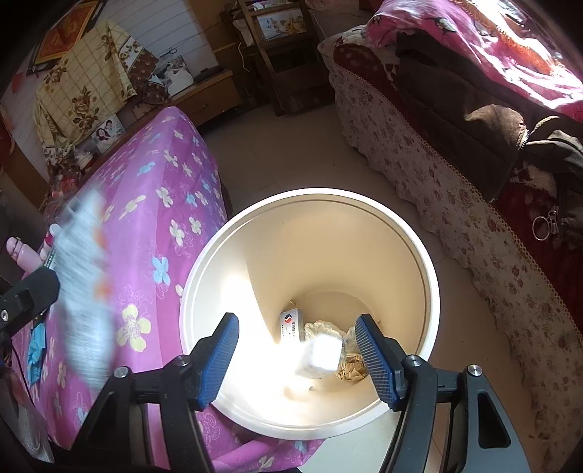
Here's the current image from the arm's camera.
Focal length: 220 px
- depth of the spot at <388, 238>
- roughly 228 millimetres
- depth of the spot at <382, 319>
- roughly 345 millimetres
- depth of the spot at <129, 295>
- roughly 150 millimetres
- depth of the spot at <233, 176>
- roughly 954 millimetres
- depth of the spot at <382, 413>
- roughly 127 millimetres
